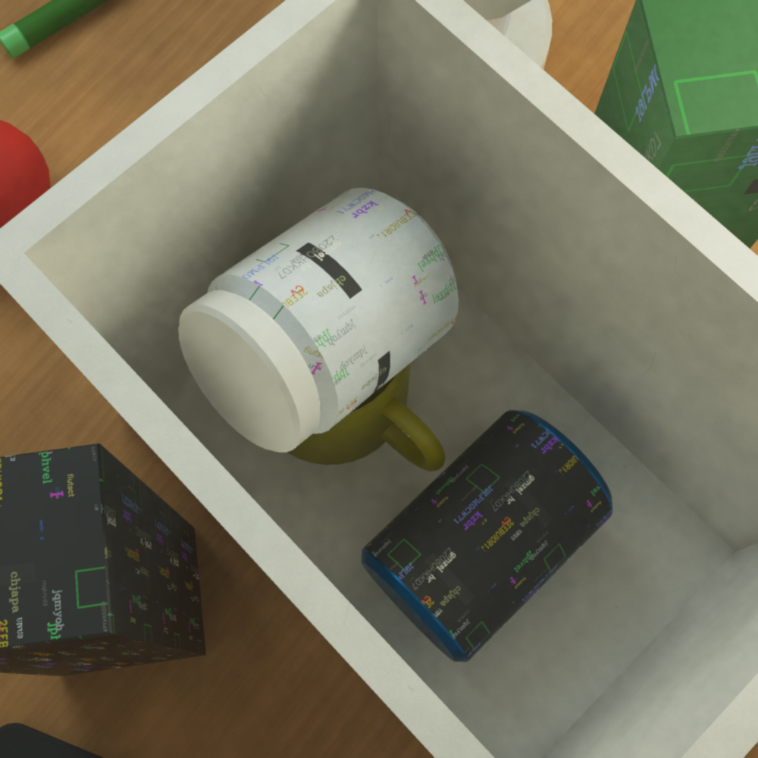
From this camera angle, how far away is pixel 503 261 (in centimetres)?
52.0

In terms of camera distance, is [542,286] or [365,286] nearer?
[365,286]

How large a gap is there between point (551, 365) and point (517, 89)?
0.21 meters

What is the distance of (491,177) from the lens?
46.3 centimetres

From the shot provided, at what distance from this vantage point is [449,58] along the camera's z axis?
415 mm

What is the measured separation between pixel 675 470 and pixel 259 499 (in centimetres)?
21.9

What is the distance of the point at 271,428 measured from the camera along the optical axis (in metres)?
0.43

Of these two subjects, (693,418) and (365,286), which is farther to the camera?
(693,418)

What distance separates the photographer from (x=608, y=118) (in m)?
0.50

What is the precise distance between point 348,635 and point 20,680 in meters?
0.28

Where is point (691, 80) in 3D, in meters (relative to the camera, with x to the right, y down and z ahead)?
(0.125, -0.119, 0.420)

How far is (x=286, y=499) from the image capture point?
1.858 ft

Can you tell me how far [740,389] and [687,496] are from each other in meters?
0.14

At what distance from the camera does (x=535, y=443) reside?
1.646 ft

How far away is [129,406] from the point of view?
35.7 cm

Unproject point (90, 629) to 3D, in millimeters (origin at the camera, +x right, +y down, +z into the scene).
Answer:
(-98, 85, 356)

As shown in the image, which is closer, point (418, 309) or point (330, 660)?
point (418, 309)
